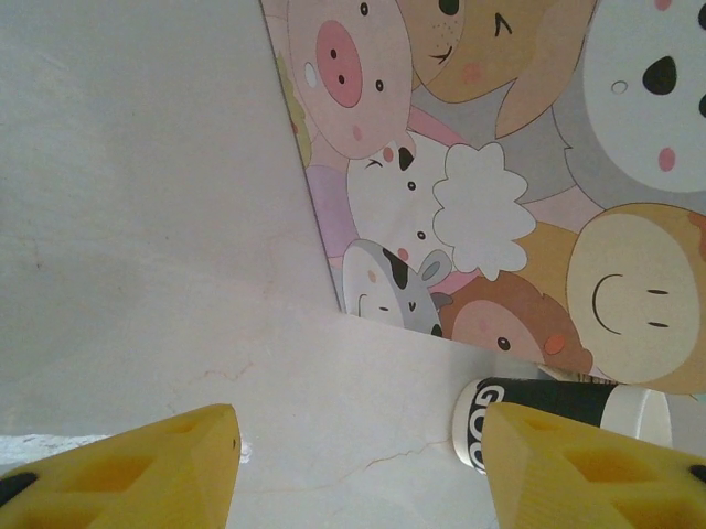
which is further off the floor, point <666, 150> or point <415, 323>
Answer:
point <666, 150>
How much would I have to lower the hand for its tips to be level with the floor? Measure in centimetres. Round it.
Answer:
9 centimeters
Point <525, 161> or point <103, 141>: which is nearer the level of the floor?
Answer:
point <103, 141>
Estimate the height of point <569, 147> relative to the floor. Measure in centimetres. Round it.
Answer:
11 centimeters
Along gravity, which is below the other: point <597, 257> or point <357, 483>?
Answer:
point <357, 483>
